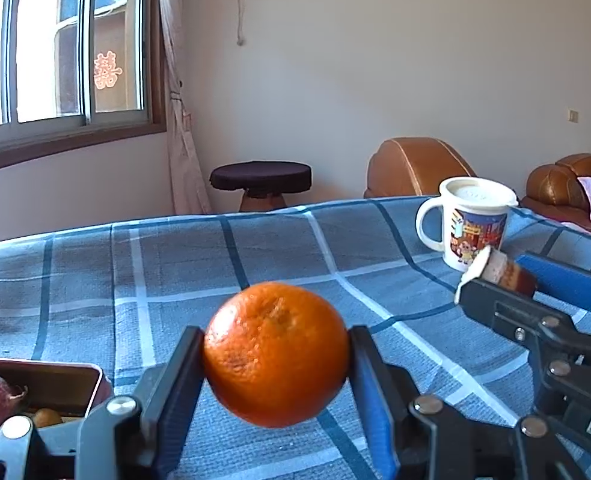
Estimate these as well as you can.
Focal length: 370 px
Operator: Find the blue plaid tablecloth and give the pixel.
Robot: (178, 276)
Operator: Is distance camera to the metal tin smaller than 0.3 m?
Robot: Yes.
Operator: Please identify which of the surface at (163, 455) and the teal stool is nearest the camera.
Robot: Not in frame.
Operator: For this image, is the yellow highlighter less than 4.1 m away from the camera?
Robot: No yellow highlighter visible.
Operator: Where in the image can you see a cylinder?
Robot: (496, 273)
